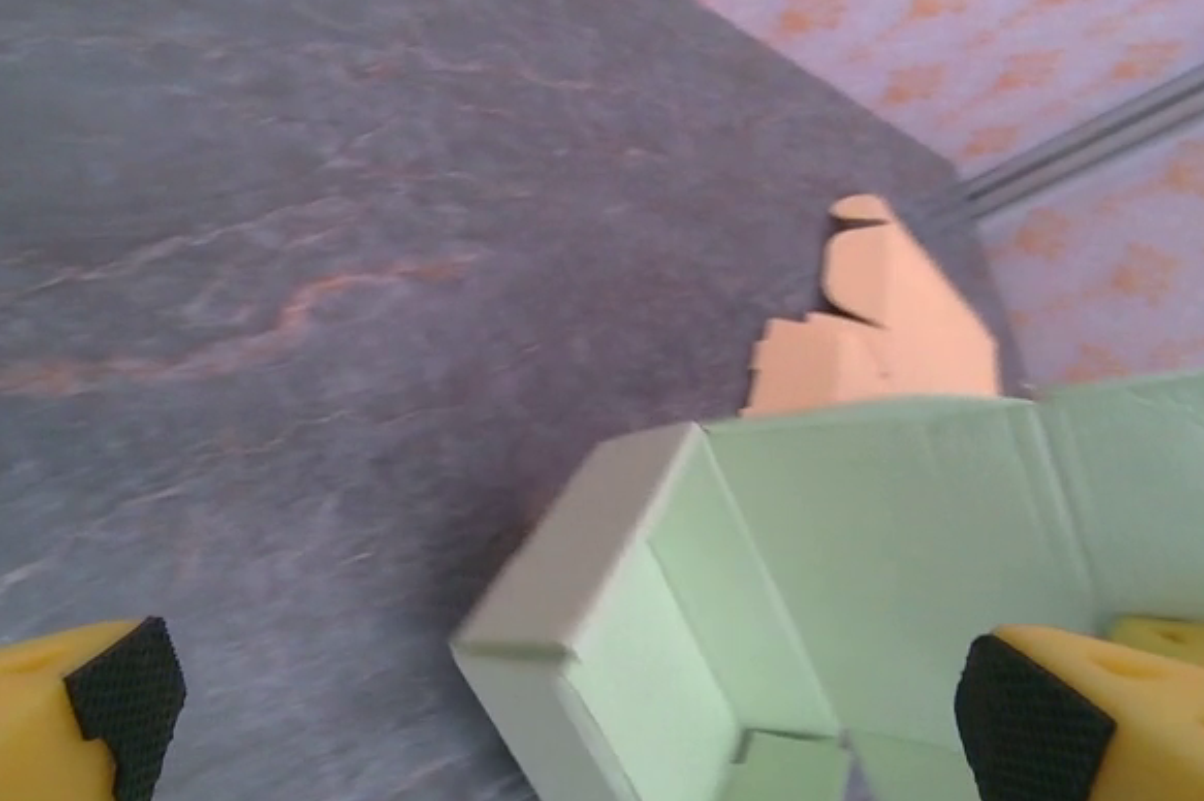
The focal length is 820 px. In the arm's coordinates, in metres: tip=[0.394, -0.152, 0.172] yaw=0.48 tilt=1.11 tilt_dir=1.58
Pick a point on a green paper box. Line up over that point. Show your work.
Green paper box: at (742, 597)
Where the gripper would land: (147, 725)
Offset right in the image ≈ 0.173 m
Offset up in the image ≈ 0.045 m
Image right, in the arm's axes = (cos(yaw), sin(yaw)) = (cos(0.48), sin(0.48)) = (0.887, 0.462)
Image up, in the arm's axes = (-sin(yaw), cos(yaw)) = (-0.462, 0.887)
Move = offset right × image right + offset up × image up = 0.173 × (0.887, 0.462) + 0.045 × (-0.462, 0.887) = (0.133, 0.120) m
New position = tip + move = (0.394, -0.152) + (0.133, 0.120) = (0.527, -0.032) m
Length of the move = √(0.133² + 0.120²) = 0.179 m
Lined up already (within 0.02 m)? 0.179 ≥ 0.02, so no
